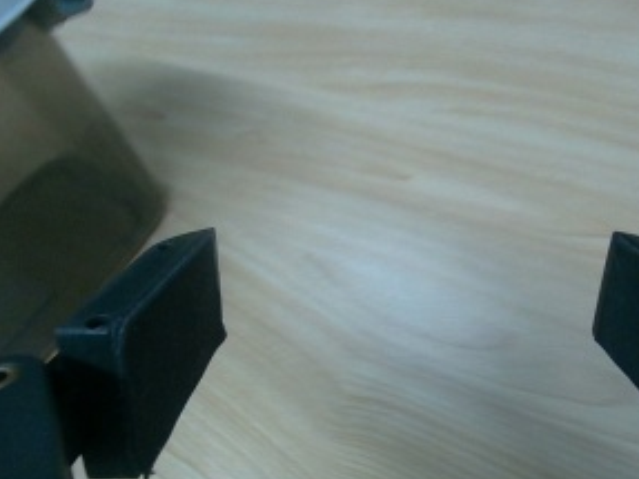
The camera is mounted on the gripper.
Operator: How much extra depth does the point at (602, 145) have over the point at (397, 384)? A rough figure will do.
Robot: 3 centimeters
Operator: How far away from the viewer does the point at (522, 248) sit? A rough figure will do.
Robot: 20 centimeters
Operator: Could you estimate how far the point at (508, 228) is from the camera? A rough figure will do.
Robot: 20 centimeters
